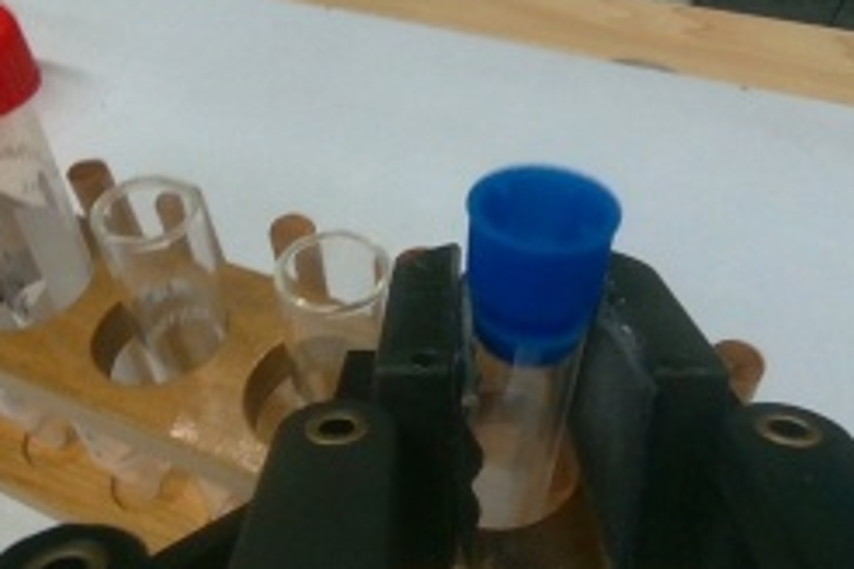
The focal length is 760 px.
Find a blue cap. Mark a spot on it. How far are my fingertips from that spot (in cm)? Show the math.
Where the fingertips would meet: at (502, 317), depth ≈ 11.2 cm
Blue cap: at (543, 213), depth ≈ 7.5 cm
Ahead = object depth − fingertip depth = 7.5 − 11.2 = -3.7 cm
Right of the fingertips ≈ 0.1 cm
Down from the fingertips ≈ -1.3 cm
Total distance = √(ahead² + right² + down²) = √((-3.7)² + 0.1² + (-1.3)²) = 3.9 cm
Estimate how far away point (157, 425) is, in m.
0.11
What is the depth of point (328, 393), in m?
0.10
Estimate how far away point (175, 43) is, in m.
0.36
